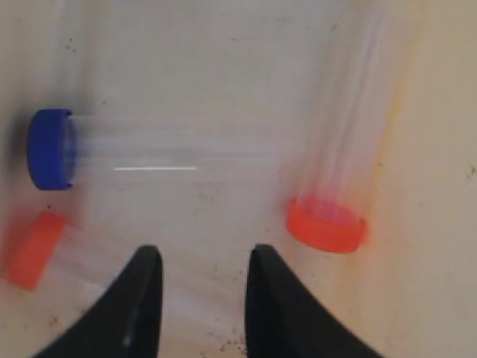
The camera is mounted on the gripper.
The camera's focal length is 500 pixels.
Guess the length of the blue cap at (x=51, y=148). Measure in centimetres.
about 3.3 centimetres
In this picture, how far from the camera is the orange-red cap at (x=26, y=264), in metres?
about 0.217 metres
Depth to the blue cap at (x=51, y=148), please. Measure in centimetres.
about 19.7 centimetres
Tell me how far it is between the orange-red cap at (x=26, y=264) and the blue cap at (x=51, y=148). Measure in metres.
about 0.057 metres
